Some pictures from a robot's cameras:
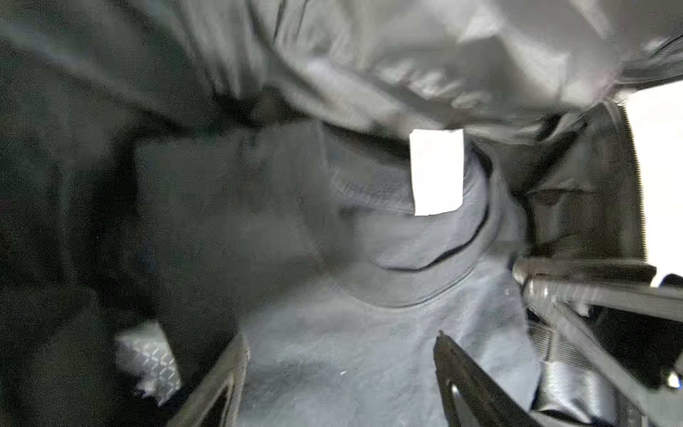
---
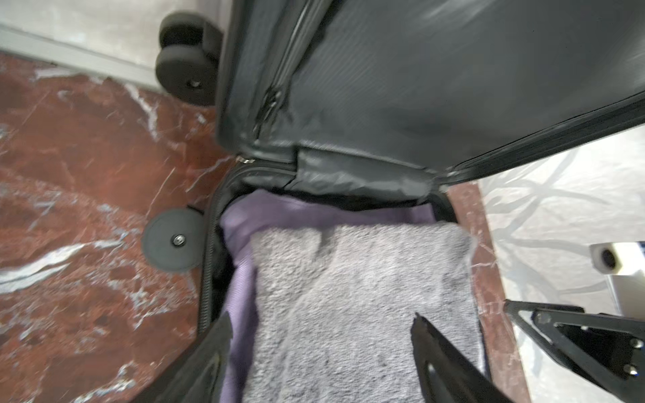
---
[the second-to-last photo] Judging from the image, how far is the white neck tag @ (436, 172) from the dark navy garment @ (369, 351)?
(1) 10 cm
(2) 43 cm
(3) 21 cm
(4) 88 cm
(1) 10 cm

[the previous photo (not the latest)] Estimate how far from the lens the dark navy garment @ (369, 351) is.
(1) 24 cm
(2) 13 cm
(2) 13 cm

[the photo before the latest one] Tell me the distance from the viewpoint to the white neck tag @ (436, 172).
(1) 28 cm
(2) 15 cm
(2) 15 cm

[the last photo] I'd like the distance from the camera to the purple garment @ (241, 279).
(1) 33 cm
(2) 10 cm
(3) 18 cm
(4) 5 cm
(3) 18 cm

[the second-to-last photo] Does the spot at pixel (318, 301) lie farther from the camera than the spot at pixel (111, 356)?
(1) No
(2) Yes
(2) Yes

